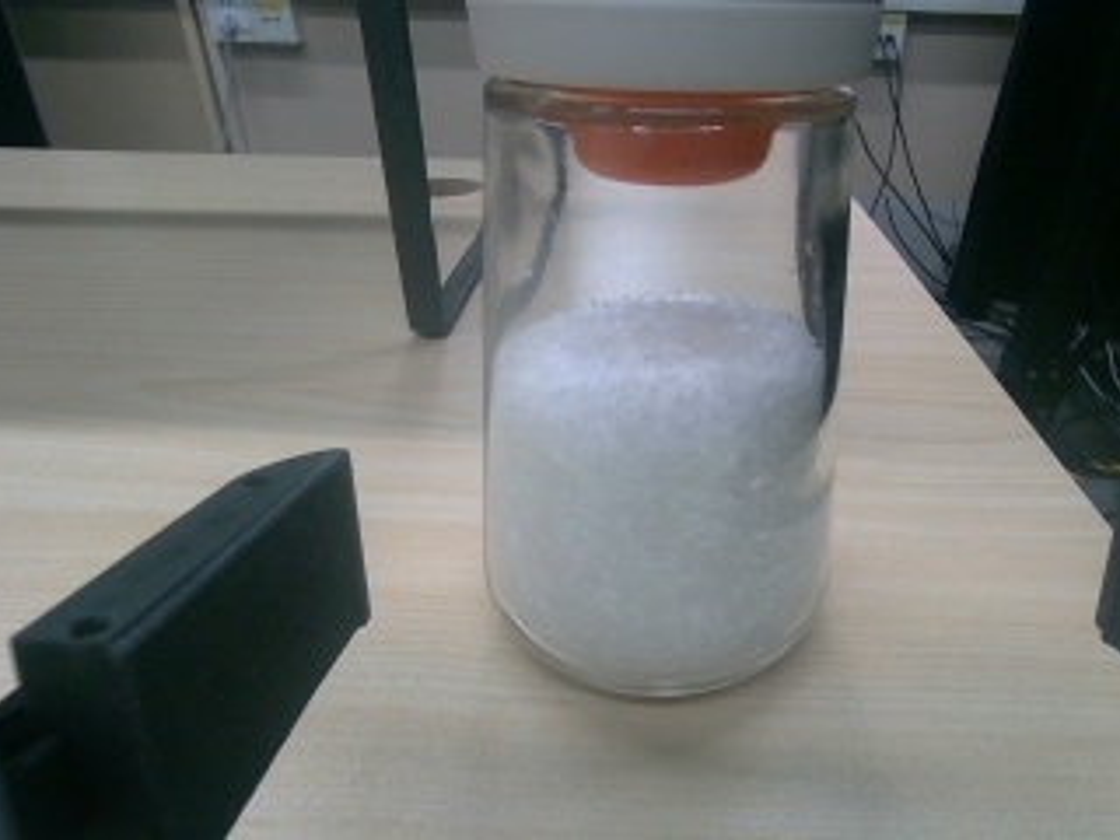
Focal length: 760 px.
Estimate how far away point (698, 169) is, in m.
0.099
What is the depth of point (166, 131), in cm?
153.4
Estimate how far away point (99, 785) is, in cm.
5.5
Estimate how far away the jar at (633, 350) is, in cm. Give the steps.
Actual size ≈ 5.7 cm
Edges: (484, 350), (838, 350)
Apparent size = 838 - 484 = 354 px
Distance = focal length · actual size / apparent size = 760 · 5.7 / 354 = 12.2 cm
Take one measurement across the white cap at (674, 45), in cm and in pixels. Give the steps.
Actual size ≈ 5.3 cm
Edges: (474, 45), (876, 45)
Apparent size = 876 - 474 = 402 px
